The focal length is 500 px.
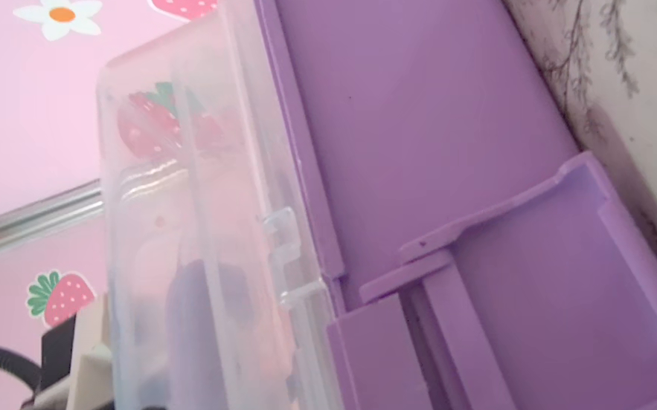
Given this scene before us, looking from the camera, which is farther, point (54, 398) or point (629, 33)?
point (54, 398)

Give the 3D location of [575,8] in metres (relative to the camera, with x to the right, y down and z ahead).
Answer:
(0.054, -0.040, 0.098)

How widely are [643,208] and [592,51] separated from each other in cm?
3.4

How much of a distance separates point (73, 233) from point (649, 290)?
783 millimetres

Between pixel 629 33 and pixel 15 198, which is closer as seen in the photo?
pixel 629 33

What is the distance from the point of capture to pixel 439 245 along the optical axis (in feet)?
0.35

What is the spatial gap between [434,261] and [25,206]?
77.5 centimetres

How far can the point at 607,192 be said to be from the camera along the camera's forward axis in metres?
0.10

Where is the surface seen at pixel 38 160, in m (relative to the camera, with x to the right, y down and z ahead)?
(-0.336, -0.055, 0.665)

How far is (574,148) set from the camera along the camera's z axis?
0.12 metres

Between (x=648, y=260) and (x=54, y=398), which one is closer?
(x=648, y=260)

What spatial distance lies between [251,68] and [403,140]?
4.7cm

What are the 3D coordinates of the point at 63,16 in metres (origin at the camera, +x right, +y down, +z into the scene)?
(-0.226, -0.157, 0.472)

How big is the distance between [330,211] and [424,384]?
4.1 cm

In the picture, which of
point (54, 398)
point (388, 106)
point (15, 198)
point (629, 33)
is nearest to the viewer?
point (629, 33)

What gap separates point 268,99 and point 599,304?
0.09m

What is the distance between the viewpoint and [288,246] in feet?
0.40

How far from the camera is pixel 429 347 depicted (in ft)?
0.34

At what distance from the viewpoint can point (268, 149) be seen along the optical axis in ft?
0.42

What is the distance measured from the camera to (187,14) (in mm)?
500

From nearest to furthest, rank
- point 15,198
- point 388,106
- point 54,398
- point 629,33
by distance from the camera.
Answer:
point 629,33, point 388,106, point 54,398, point 15,198

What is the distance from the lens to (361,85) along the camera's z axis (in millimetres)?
129

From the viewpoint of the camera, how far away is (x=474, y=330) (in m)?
0.10
